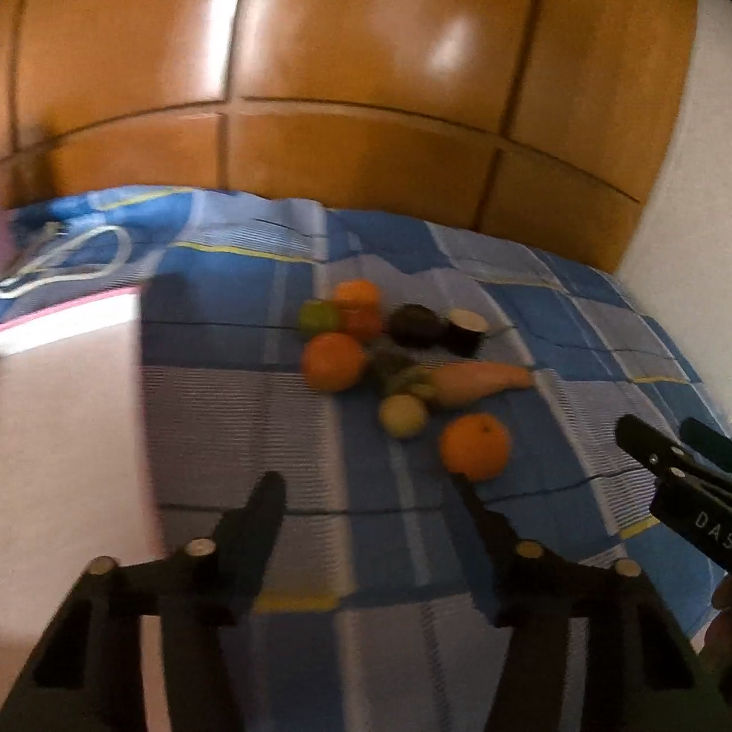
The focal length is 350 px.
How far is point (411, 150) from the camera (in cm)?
40.7
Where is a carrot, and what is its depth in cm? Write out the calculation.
Location: (463, 383)
Opposite edges: (476, 361), (485, 396)
Span in pixels = sqrt((485 - 476)^2 + (396 - 361)^2) = 36 px
Actual span ≈ 2.5 cm
Depth = focal length * actual span / span in pixels = 350 * 2.5 / 36 = 24.3 cm
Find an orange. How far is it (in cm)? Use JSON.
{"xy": [476, 442], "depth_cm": 18.1}
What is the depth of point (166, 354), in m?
0.225
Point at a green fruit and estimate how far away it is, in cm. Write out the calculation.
Location: (320, 316)
Opposite edges: (297, 321), (339, 312)
Span in pixels = sqrt((339 - 297)^2 + (321 - 312)^2) = 43 px
Actual span ≈ 3.1 cm
Depth = focal length * actual span / span in pixels = 350 * 3.1 / 43 = 25.2 cm
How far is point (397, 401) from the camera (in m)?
0.208
